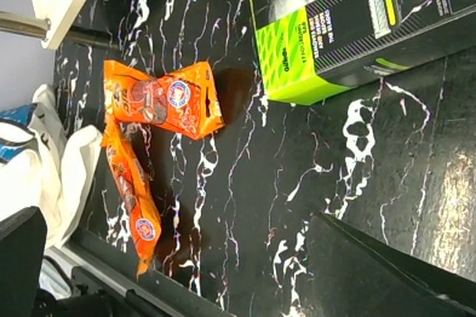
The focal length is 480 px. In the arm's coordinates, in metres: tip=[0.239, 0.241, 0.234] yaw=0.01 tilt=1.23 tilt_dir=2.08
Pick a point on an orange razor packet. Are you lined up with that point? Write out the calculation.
Orange razor packet: pixel (130, 178)
Spot straight below the gripper: (467, 216)
Gap right in the image: about -0.333 m
Gap up in the image: about 0.040 m
Image right, in the arm's axes = (cos(yaw), sin(yaw)) = (cos(0.01), sin(0.01)) = (1.000, 0.010)
Image up, in the arm's axes = (-sin(yaw), cos(yaw)) = (-0.010, 1.000)
Move = gap right * image right + gap up * image up = -0.333 * (1.000, 0.010) + 0.040 * (-0.010, 1.000) = (-0.333, 0.037) m
Goal = tip + move = (0.239, 0.241) + (-0.333, 0.037) = (-0.094, 0.278) m
Distance to move = sqrt((-0.333)^2 + 0.037^2) = 0.335 m
Lined up (within 0.02 m)? 0.335 >= 0.02, so no
